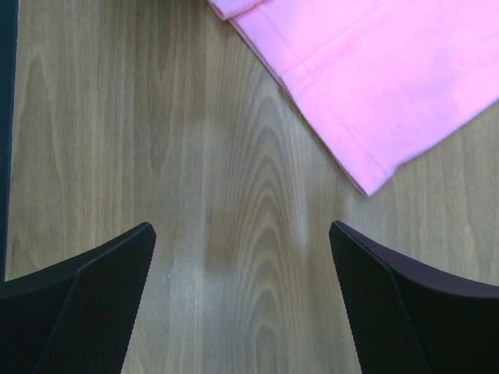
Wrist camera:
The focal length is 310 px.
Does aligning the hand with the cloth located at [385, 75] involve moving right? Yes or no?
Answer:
yes
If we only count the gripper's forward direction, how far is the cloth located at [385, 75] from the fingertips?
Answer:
Something like 10 cm.
